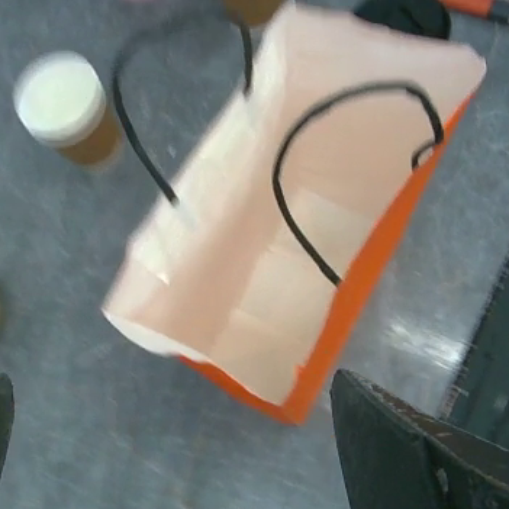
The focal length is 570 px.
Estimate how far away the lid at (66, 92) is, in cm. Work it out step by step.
True size ≈ 8.7 cm
Opposite edges: (21, 120), (96, 74)
Size in pixels = √((96 - 21)² + (120 - 74)²) = 88 px
Distance = focal length · true size / size in pixels = 570 · 8.7 / 88 = 56.4 cm
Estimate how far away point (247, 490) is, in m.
0.524
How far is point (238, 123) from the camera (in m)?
0.339
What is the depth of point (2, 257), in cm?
65.2
